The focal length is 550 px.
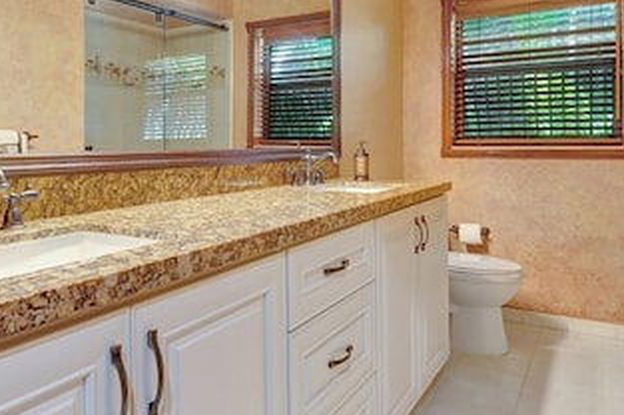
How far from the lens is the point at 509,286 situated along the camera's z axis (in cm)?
280

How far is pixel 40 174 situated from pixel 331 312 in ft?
2.59

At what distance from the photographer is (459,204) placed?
3.35 meters

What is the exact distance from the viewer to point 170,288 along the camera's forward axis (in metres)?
0.91

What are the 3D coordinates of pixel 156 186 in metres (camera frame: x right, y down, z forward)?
(-0.47, -0.07, 1.62)

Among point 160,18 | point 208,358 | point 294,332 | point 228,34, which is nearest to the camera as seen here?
point 208,358

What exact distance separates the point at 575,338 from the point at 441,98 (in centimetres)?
144

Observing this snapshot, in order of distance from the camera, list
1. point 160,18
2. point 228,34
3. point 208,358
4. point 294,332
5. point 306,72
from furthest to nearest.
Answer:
point 306,72 > point 228,34 > point 160,18 > point 294,332 > point 208,358

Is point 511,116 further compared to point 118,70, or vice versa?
point 511,116

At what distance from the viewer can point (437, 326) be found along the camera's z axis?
2.37 meters

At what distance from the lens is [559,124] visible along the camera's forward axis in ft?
10.2

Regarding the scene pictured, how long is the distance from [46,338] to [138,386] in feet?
0.64

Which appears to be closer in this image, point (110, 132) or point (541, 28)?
point (110, 132)

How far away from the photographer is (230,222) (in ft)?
4.14

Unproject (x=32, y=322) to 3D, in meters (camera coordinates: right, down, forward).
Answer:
(-0.35, 0.14, 0.66)

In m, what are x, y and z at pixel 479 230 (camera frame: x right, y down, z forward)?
(0.90, 0.10, 3.22)

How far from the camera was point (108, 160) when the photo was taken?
142 cm

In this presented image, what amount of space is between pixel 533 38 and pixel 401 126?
33.7 inches

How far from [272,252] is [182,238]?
0.67ft

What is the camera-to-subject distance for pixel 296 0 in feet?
7.27

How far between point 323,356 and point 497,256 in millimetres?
2115

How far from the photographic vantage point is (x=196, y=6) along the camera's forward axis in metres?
1.69

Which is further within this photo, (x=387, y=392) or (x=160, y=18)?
(x=387, y=392)
